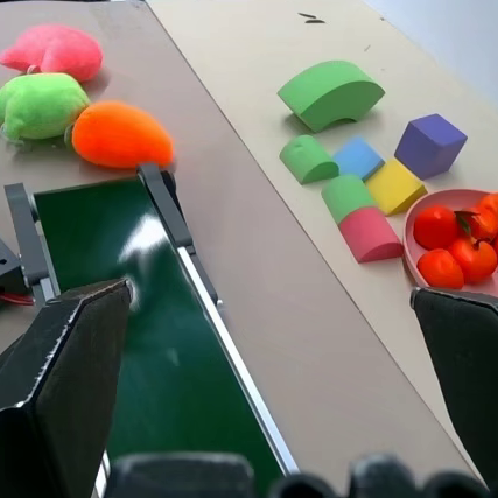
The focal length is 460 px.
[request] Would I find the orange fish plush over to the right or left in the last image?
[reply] Left
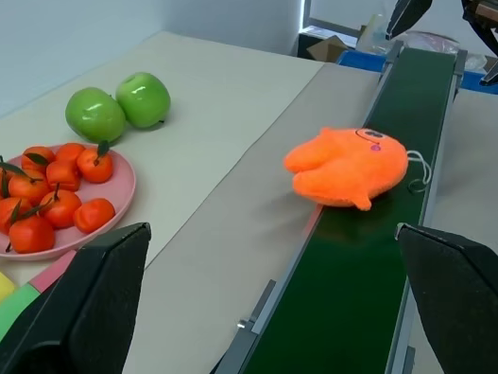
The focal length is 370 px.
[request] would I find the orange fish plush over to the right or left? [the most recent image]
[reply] Right
